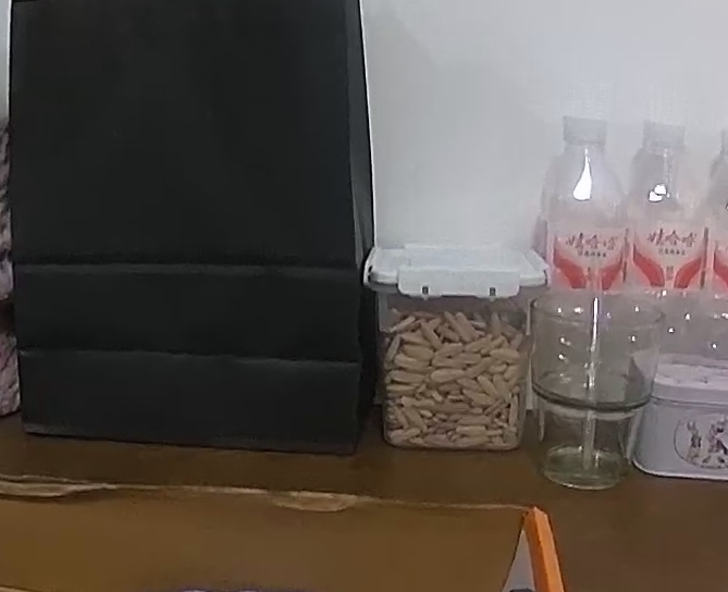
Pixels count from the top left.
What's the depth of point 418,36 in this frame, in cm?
59.7
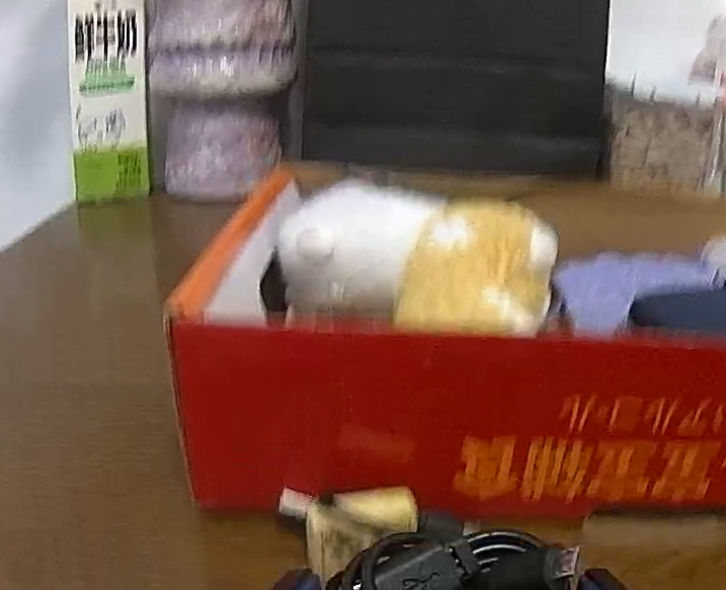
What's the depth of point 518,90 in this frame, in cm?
61.6
